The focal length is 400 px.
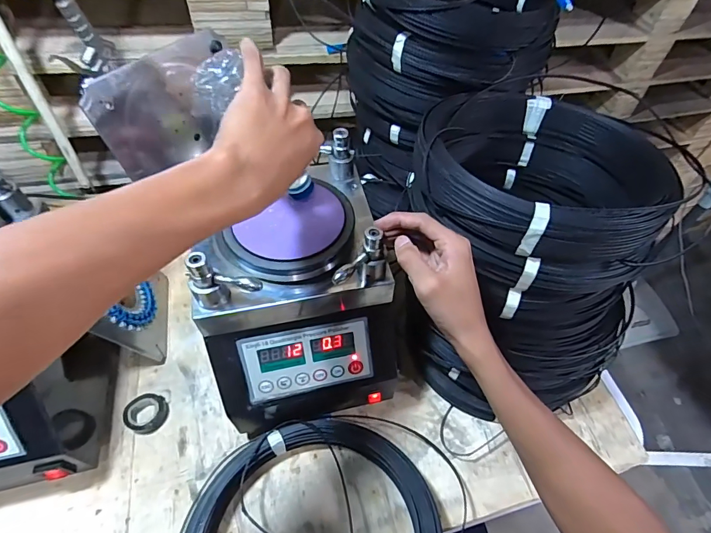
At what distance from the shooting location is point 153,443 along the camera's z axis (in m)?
0.576

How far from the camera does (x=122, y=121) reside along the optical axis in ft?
1.369

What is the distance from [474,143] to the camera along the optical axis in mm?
567

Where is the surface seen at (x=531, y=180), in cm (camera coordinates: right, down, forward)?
(28.2, -13.7, 63.2)

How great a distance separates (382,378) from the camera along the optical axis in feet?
1.739

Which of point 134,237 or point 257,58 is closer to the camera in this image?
point 134,237

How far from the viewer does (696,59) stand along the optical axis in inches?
44.72

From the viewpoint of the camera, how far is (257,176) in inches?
12.36

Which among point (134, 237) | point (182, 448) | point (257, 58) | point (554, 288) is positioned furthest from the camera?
point (182, 448)

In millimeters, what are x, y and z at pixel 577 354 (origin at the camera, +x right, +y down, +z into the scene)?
(292, 115, 505)

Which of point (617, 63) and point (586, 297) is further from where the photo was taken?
point (617, 63)

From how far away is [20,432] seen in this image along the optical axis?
1.503 ft

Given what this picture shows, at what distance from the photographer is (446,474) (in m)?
0.546

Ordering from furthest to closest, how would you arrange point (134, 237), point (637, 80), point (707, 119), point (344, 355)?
point (707, 119), point (637, 80), point (344, 355), point (134, 237)

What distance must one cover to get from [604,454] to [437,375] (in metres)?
0.274

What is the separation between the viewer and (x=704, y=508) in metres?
1.206

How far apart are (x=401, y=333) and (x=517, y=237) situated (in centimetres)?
31.6

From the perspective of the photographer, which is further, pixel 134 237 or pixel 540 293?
pixel 540 293

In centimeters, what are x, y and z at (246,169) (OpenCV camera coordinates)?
(-7.8, -7.0, 30.7)

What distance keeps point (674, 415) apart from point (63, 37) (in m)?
2.043

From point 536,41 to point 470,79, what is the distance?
0.103 m

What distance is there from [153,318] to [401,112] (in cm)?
50.5

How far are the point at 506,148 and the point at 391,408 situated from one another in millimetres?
440
